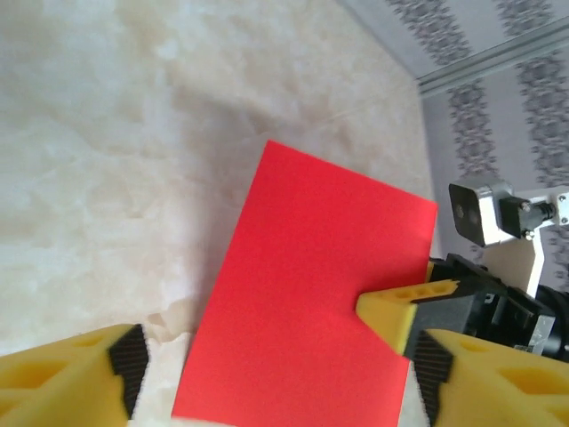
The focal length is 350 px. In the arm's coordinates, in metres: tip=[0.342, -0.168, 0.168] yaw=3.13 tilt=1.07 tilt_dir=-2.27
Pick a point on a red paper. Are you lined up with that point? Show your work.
Red paper: pixel (283, 355)
Going straight down, the gripper lands at: (66, 329)
Offset right in the picture ~ 0.110 m
Offset up in the picture ~ -0.016 m
Picture right, in the arm's axes = (cos(yaw), sin(yaw)) = (cos(3.13), sin(3.13)) = (-1.000, 0.012)
Picture up, in the arm's axes = (-sin(yaw), cos(yaw)) = (-0.012, -1.000)
Move = offset right * picture right + offset up * picture up = 0.110 * (-1.000, 0.012) + (-0.016) * (-0.012, -1.000) = (-0.110, 0.017) m
Target = tip + move = (0.342, -0.168) + (-0.110, 0.017) = (0.232, -0.151) m
Length of the move = sqrt((-0.110)**2 + 0.017**2) = 0.111 m
Lined up (within 0.02 m)? 0.111 >= 0.02, so no
